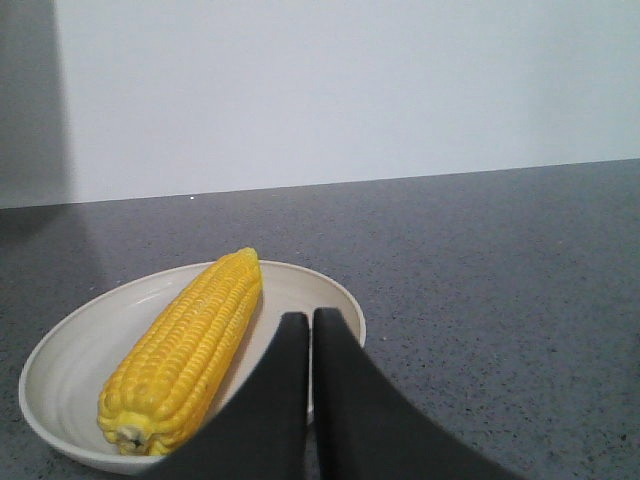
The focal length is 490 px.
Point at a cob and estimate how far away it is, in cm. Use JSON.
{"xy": [156, 397], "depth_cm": 22.3}
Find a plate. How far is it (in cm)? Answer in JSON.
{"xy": [67, 369], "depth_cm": 28.2}
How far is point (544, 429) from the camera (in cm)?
24.6
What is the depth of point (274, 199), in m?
0.616
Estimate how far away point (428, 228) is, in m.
0.502
